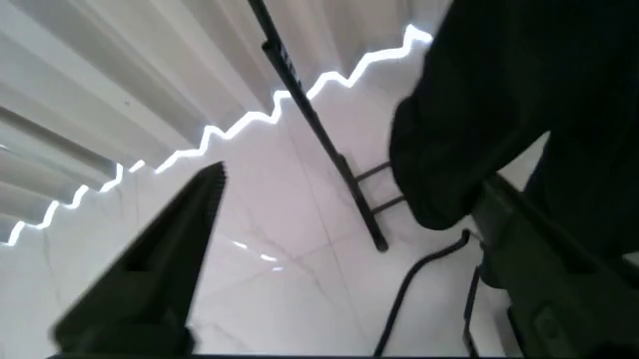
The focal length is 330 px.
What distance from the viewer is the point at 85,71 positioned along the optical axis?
1.017m

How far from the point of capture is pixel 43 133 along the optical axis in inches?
47.34

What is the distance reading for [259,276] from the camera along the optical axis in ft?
3.846

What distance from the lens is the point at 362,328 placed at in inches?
39.32

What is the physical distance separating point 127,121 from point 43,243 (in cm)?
79.2

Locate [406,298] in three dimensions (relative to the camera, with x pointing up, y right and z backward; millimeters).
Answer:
(-366, 274, -1001)

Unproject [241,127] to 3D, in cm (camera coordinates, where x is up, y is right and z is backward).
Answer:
(23.5, -34.1, -144.8)

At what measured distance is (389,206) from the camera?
1.151m

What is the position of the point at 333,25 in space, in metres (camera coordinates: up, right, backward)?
(0.570, 0.059, -1.197)

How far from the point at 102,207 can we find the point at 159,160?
344mm

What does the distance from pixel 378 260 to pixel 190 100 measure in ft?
3.035

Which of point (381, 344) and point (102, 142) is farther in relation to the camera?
point (102, 142)

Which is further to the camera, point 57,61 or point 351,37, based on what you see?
point 351,37

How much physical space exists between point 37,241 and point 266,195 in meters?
1.144

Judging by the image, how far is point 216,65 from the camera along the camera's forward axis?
117.1 centimetres

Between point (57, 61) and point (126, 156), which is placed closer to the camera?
point (57, 61)

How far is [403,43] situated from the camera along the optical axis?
1.354 m

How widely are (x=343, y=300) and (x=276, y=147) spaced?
669 millimetres

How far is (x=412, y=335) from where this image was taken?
3.129 ft

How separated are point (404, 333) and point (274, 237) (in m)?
0.549

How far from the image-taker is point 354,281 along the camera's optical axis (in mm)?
1070
